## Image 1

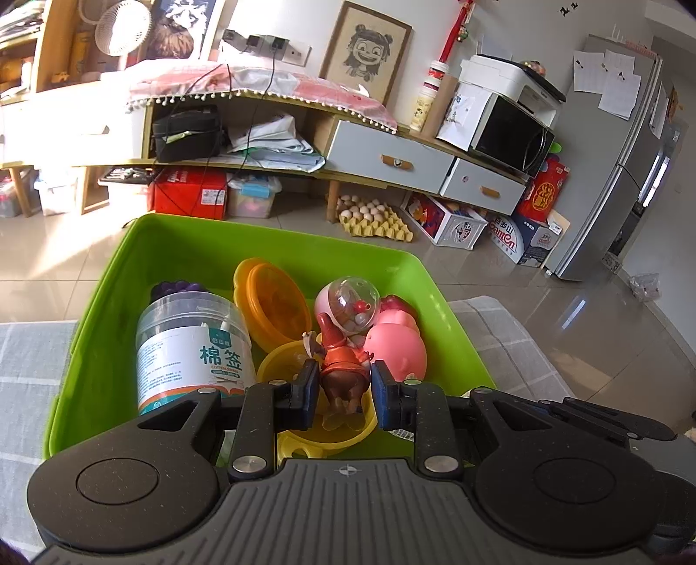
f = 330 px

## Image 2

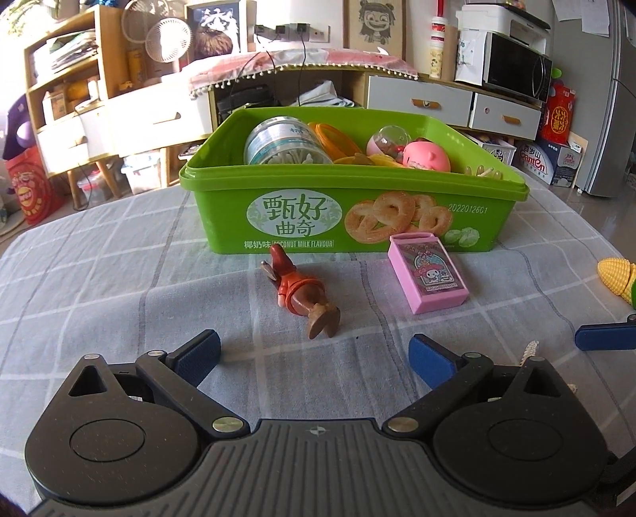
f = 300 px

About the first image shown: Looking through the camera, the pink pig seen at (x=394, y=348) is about 21.8 cm away.
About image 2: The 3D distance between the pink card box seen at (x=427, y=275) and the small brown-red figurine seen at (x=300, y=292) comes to 8.0 cm.
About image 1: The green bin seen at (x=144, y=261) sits 22.1 cm from the camera.
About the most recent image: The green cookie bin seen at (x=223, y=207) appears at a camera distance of 17.9 cm.
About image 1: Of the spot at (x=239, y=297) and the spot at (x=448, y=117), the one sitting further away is the spot at (x=448, y=117).
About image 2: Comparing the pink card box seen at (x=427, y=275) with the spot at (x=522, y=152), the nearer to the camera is the pink card box seen at (x=427, y=275).
